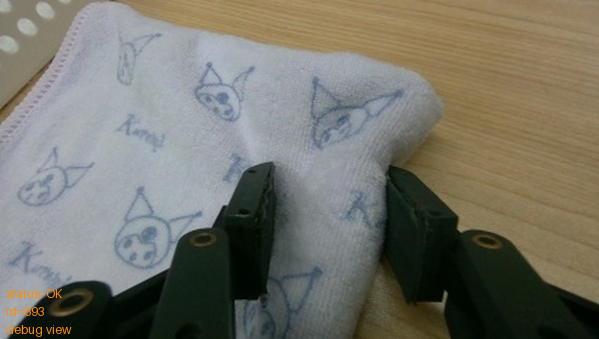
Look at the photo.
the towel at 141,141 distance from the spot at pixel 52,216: 40 mm
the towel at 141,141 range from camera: 117 mm
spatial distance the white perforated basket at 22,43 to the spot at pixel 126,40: 108 mm
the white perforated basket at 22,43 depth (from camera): 184 mm
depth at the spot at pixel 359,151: 82 mm
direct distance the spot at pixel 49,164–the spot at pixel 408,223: 136 mm
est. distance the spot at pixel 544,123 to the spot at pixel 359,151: 82 mm
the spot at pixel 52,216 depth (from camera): 110 mm
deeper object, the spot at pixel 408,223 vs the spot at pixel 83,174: The spot at pixel 83,174
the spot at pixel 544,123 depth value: 113 mm
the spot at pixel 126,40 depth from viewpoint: 131 mm
